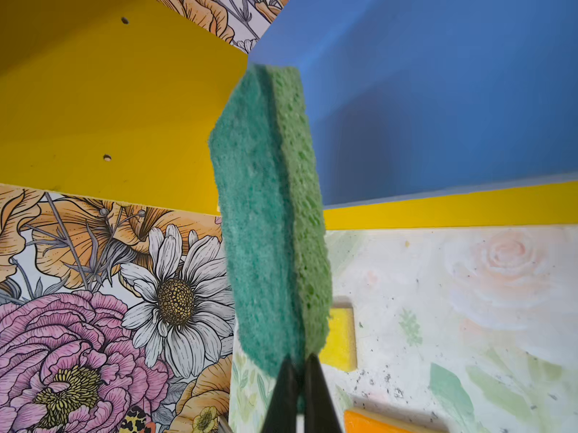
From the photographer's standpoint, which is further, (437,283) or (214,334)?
(214,334)

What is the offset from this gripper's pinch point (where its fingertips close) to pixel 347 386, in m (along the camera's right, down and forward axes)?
(0.073, 0.152, 0.208)

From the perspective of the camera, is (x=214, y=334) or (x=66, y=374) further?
(x=214, y=334)

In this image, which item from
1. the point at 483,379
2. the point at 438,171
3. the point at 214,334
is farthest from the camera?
the point at 214,334

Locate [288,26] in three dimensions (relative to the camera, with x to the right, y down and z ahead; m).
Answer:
(0.001, -0.173, 0.246)

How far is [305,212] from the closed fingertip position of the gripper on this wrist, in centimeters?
5.7

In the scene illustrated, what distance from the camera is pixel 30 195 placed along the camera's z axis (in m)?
0.46

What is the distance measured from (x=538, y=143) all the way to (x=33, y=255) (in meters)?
0.67

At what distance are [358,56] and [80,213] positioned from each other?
0.57 meters

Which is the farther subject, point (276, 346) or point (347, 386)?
point (347, 386)

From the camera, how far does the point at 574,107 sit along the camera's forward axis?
7.8cm

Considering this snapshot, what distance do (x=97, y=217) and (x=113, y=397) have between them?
34.6cm

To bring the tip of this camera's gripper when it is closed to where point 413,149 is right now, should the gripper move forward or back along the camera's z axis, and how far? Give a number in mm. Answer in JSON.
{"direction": "forward", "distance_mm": 30}

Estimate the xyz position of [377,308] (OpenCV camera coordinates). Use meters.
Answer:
(0.107, 0.104, 0.280)

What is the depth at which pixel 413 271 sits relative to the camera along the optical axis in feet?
0.82

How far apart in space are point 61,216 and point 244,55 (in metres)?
0.45

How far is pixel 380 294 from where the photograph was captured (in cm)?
28.0

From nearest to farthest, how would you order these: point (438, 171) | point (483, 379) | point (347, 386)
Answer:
point (438, 171)
point (483, 379)
point (347, 386)

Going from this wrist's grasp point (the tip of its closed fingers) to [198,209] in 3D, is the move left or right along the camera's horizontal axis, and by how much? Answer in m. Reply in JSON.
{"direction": "left", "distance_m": 0.105}

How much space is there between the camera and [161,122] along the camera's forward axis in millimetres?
265

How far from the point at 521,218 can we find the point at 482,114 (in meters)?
0.13

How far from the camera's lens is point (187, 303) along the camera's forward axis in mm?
590

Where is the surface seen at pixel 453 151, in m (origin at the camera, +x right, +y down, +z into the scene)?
(0.074, -0.027, 0.106)

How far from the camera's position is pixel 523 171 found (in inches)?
3.37

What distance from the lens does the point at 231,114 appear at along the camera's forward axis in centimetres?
10.7

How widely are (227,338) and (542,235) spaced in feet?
2.13

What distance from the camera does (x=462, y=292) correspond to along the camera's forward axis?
0.692 feet
